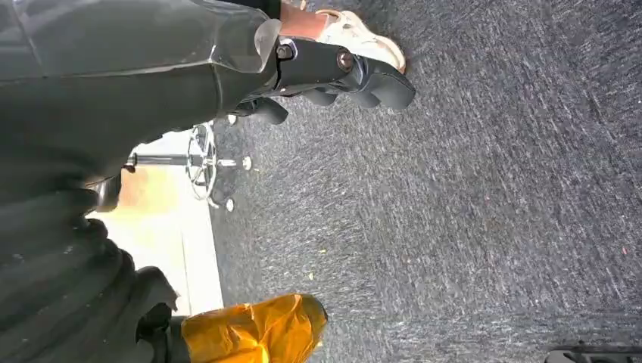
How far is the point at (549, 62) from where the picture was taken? About 0.463 meters.
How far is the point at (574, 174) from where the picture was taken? About 0.446 meters.
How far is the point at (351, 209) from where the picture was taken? About 0.751 meters.
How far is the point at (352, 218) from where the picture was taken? About 0.751 meters.
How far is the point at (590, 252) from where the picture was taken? About 0.436 meters.
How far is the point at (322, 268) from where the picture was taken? About 0.828 meters.
